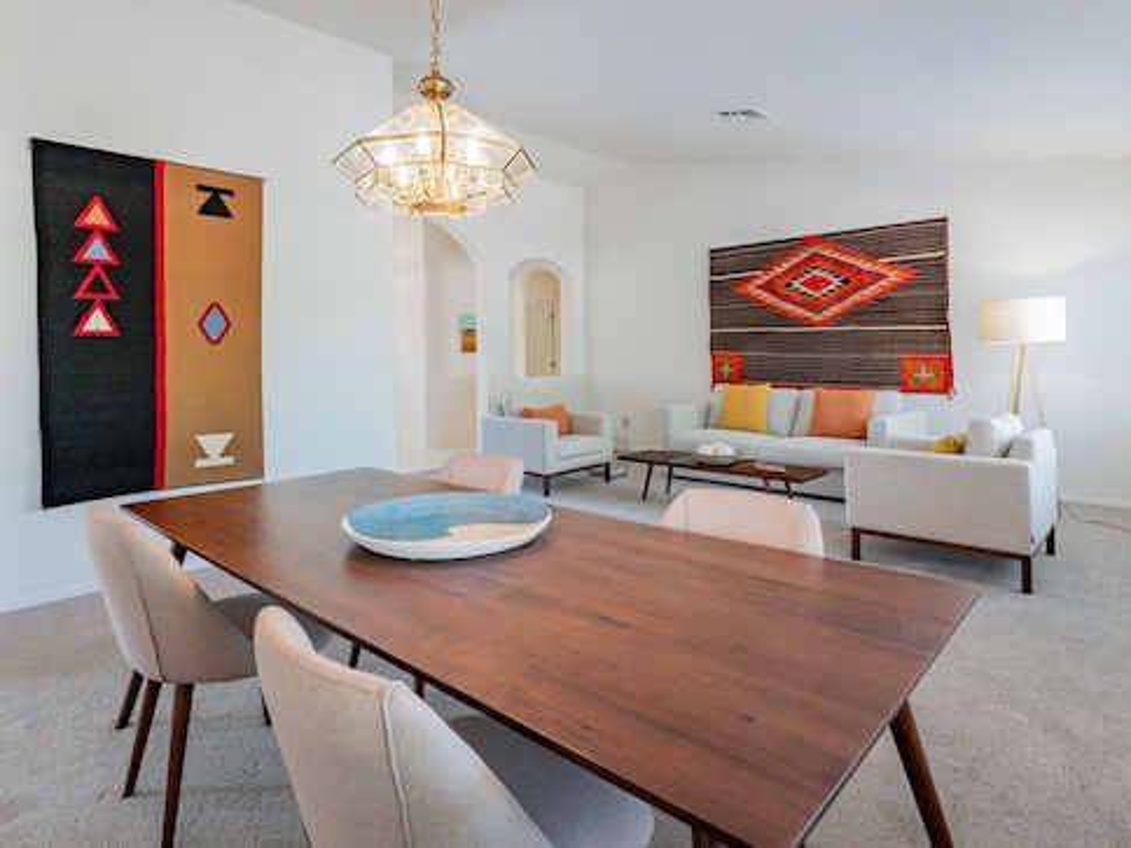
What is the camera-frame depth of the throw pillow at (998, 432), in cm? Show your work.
Opposite edges: (966, 432), (1023, 432)
True size across the line of sight ≈ 28.1 cm
Size in pixels = 1023 - 966 = 57 px
Focal length ≈ 700 px
Depth = focal length × true size / size in pixels = 700 × 28.1 / 57 = 345.1 cm
